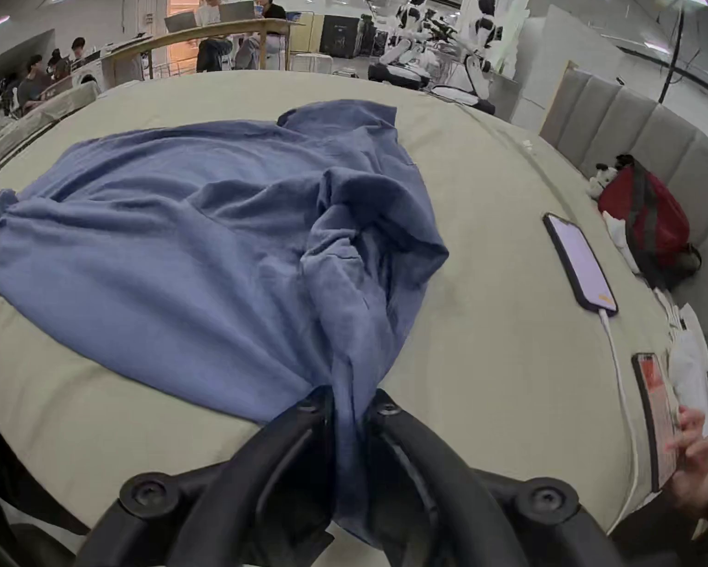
Comparing how far pixel (553, 194) and pixel (280, 390) are from the camera, the farther is pixel (553, 194).
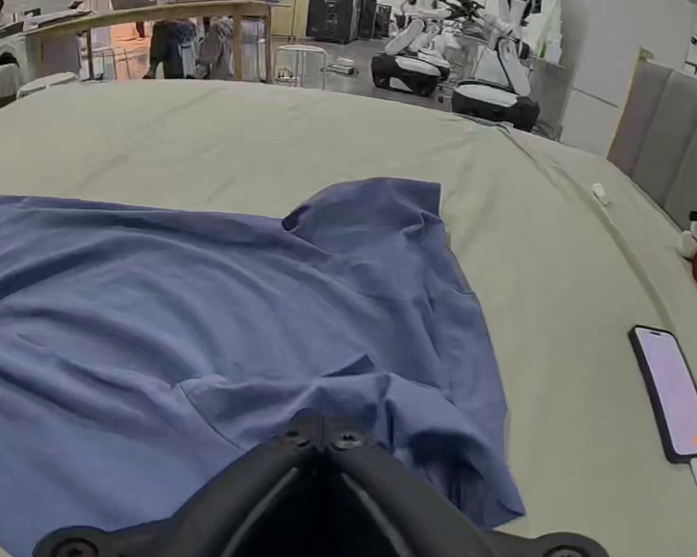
Comparing how far pixel (464, 93) and pixel (617, 359) are from the camera, the farther is pixel (464, 93).
